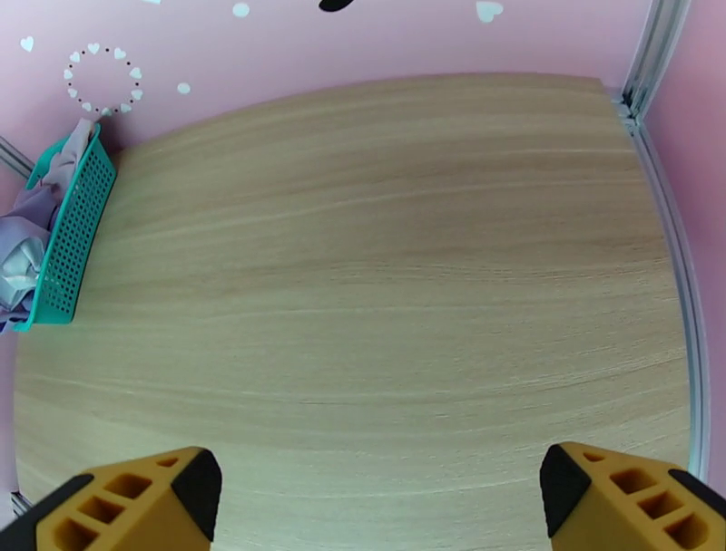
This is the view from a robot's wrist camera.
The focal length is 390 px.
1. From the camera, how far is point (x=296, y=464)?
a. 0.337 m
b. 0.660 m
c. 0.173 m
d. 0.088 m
a. 0.337 m
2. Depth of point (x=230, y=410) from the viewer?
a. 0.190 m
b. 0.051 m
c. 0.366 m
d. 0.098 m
c. 0.366 m
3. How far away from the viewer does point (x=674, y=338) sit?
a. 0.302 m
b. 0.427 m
a. 0.302 m
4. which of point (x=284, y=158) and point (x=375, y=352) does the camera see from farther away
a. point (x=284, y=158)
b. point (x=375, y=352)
a. point (x=284, y=158)
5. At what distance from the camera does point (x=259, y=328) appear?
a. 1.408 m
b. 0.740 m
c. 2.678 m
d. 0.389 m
d. 0.389 m
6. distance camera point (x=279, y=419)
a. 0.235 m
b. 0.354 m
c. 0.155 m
b. 0.354 m
